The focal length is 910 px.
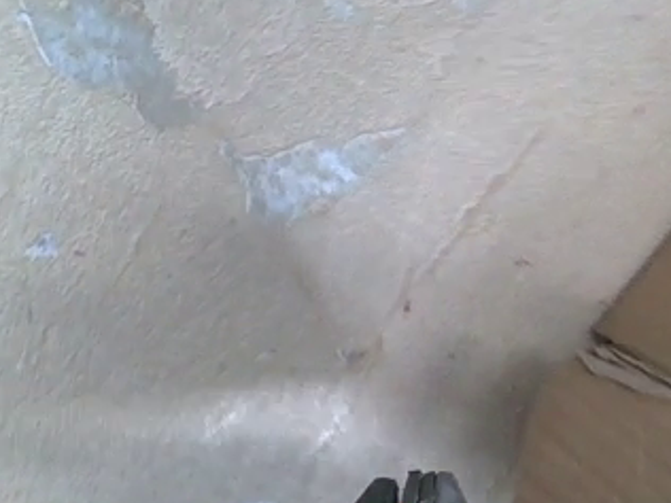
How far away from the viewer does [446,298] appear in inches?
6.71

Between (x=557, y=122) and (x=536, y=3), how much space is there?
0.84 inches

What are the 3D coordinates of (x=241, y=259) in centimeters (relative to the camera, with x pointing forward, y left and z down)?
(15.7, 1.5, 0.2)

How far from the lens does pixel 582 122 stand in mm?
167

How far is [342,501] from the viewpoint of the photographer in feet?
0.583

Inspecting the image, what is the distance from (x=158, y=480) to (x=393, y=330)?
50 millimetres

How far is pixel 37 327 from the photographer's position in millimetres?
151

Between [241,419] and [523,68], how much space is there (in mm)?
80

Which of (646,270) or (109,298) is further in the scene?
(646,270)

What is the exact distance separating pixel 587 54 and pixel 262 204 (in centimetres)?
6.4

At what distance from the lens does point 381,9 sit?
15.1 centimetres

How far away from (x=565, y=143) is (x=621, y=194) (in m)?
0.017

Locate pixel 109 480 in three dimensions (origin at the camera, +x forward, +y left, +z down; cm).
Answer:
(16.2, 3.9, 4.0)

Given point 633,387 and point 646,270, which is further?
point 646,270

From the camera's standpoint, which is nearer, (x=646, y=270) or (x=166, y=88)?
(x=166, y=88)

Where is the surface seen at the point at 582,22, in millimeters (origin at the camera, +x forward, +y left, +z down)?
(161, -44, -41)

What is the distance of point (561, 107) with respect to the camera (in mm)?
165

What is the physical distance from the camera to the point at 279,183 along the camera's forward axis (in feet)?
0.509

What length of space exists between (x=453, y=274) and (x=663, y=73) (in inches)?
2.18

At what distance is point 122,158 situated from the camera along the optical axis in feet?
0.483

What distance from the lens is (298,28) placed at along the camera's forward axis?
0.487 feet
